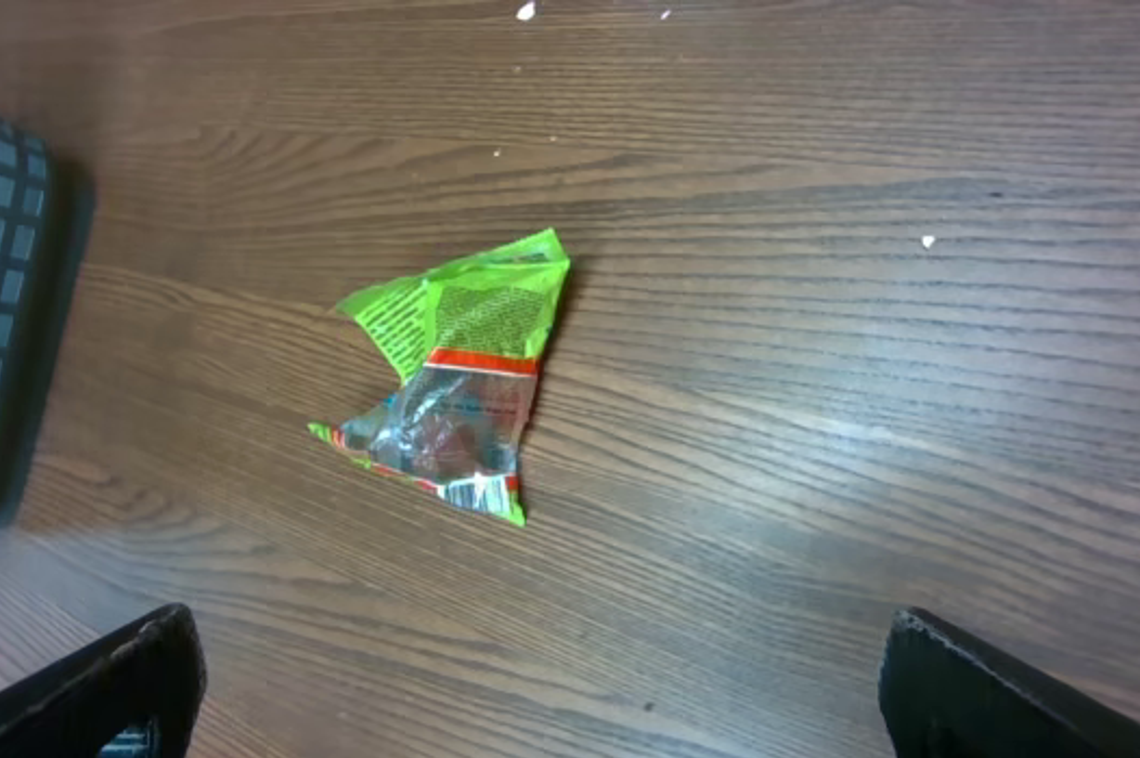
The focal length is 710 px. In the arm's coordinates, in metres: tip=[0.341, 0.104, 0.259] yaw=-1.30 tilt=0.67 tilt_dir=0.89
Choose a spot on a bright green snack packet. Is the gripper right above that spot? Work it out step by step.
Bright green snack packet: at (454, 321)
Where the gripper would land: (771, 512)
Error right in the picture ≈ -0.153 m
Error up in the picture ≈ 0.097 m
Picture right, in the arm's axes = (cos(yaw), sin(yaw)) = (cos(-1.30), sin(-1.30)) = (0.267, -0.964)
Picture up, in the arm's axes = (-sin(yaw), cos(yaw)) = (0.964, 0.267)
Move = error right × picture right + error up × picture up = -0.153 × (0.267, -0.964) + 0.097 × (0.964, 0.267) = (0.053, 0.173) m
Goal = tip + move = (0.341, 0.104) + (0.053, 0.173) = (0.394, 0.277) m
Distance to move = √(0.053² + 0.173²) = 0.181 m
Lined up (within 0.02 m)? 0.181 ≥ 0.02, so no
